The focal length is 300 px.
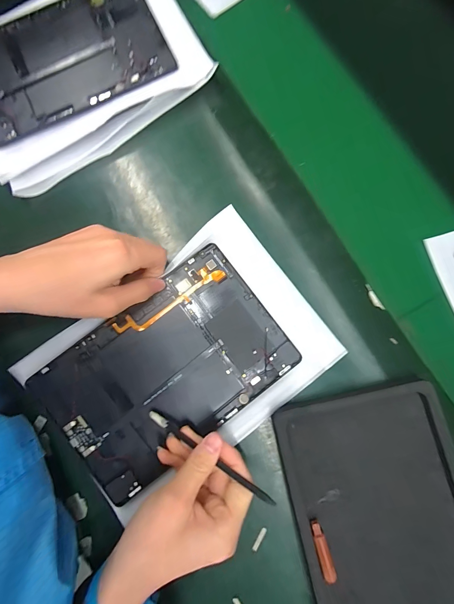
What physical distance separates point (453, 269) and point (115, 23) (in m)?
0.498

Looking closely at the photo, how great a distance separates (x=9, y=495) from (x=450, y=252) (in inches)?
18.66

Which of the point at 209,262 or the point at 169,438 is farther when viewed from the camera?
the point at 209,262

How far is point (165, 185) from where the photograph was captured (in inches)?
14.13

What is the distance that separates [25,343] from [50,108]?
0.901 feet

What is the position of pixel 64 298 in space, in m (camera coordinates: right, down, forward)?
(-0.130, -0.003, 0.244)

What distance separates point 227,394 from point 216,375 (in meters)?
0.022

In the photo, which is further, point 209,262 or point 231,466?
point 209,262

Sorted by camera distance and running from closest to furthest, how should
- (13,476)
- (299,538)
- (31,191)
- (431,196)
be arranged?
(13,476) < (299,538) < (31,191) < (431,196)

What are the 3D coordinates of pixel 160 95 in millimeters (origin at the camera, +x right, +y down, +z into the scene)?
(-78, -244, 359)

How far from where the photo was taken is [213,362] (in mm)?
316

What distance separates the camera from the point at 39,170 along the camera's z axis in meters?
0.357

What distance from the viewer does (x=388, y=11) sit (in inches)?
16.05

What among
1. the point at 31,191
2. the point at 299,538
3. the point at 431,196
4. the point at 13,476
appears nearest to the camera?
the point at 13,476

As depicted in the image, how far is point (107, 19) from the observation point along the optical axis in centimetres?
37.7

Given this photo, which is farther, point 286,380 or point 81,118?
point 81,118

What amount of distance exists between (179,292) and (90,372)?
0.121 m

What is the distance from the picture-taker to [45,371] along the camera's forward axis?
0.996ft

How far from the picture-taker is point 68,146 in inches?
14.04

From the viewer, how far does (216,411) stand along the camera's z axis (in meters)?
0.313

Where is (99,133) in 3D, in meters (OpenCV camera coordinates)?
(-0.151, -0.199, 0.360)

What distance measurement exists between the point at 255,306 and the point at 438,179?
32.9 cm

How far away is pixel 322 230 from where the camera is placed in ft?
1.111
